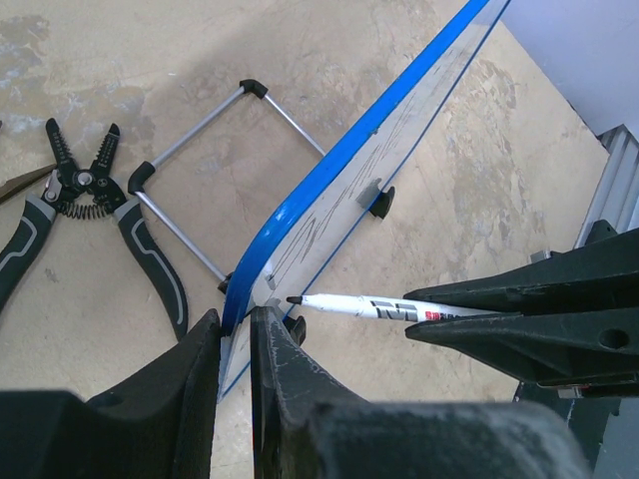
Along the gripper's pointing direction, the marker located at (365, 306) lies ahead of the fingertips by 0.03 metres.
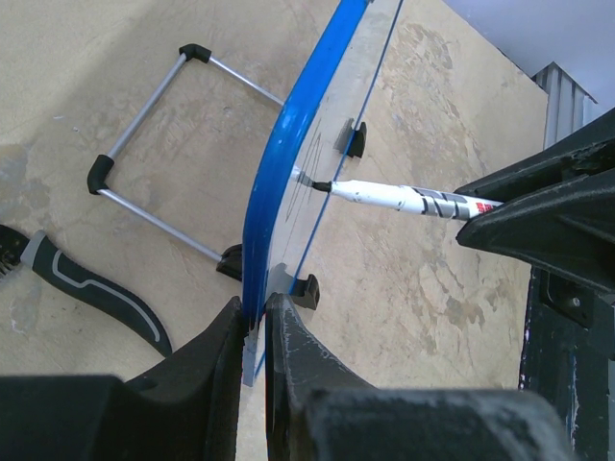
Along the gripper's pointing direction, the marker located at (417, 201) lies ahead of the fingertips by 0.03 metres.
